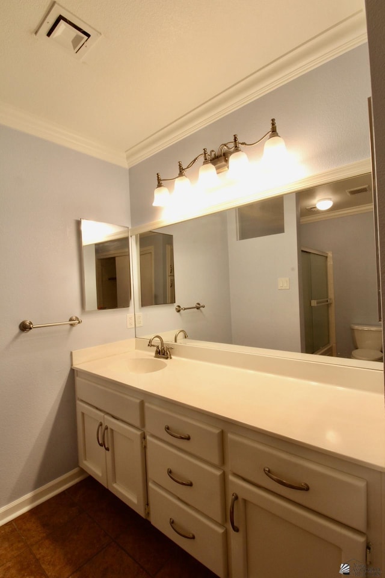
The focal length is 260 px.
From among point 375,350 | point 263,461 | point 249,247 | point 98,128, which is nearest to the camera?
point 263,461

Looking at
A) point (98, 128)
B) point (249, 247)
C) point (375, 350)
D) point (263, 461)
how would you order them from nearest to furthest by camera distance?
point (263, 461)
point (375, 350)
point (249, 247)
point (98, 128)

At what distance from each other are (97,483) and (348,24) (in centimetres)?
285

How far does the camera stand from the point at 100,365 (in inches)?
69.0

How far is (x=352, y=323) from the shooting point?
1191 millimetres

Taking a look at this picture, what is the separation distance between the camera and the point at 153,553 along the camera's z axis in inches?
50.0

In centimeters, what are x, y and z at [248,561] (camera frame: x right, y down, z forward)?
(20, 97, 93)

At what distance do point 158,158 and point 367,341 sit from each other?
1.77 meters

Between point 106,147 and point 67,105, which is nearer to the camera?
point 67,105

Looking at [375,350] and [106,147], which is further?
[106,147]

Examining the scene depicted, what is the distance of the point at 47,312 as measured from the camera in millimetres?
1676

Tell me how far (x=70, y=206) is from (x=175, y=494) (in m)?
1.79

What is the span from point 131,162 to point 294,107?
51.6 inches

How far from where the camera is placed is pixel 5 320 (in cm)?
150

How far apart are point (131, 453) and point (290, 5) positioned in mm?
2117

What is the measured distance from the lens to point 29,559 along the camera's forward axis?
4.18ft

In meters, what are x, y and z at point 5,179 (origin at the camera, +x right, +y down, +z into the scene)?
(-1.09, -0.64, 1.53)

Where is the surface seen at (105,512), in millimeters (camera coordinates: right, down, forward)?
(-510, 1309, 1535)

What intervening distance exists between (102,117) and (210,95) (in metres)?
0.69

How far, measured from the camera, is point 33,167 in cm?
164

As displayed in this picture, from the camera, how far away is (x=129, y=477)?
1367 mm

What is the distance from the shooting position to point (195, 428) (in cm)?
104
